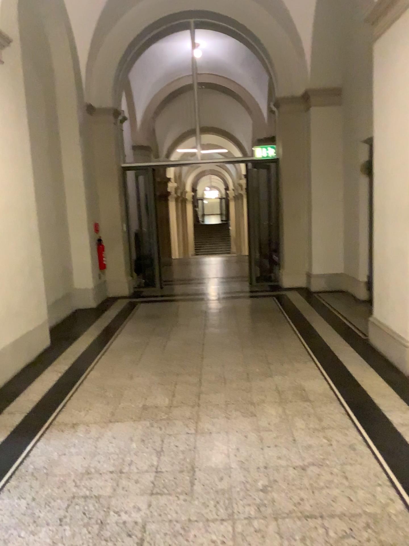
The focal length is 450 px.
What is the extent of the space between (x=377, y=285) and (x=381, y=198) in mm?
798

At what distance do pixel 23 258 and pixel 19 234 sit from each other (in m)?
0.23

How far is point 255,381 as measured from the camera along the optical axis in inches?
143

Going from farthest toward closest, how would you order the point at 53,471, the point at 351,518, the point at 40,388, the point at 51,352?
1. the point at 51,352
2. the point at 40,388
3. the point at 53,471
4. the point at 351,518

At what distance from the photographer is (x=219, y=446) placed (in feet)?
8.84

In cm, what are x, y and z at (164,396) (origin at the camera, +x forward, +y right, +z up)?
(343, -31, -95)

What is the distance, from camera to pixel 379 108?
3.98 m

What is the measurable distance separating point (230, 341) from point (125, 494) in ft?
8.41

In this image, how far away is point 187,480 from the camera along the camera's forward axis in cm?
237

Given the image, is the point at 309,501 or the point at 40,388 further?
the point at 40,388

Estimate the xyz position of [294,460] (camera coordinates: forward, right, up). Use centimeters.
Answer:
(250, 49, -105)

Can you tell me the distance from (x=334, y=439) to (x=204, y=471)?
0.82 metres

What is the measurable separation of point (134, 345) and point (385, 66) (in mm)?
3476

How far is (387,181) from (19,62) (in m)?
3.64

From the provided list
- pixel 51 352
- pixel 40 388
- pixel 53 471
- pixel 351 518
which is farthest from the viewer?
pixel 51 352

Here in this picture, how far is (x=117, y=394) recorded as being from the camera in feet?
11.5

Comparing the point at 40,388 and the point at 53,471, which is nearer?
the point at 53,471

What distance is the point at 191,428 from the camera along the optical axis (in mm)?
2918

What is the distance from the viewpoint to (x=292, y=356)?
418 centimetres

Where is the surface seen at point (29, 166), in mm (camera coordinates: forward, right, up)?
(4582, -1780, 1064)

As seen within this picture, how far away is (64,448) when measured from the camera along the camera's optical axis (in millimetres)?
2750

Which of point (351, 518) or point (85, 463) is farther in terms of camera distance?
point (85, 463)

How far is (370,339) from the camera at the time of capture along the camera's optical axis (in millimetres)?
4305
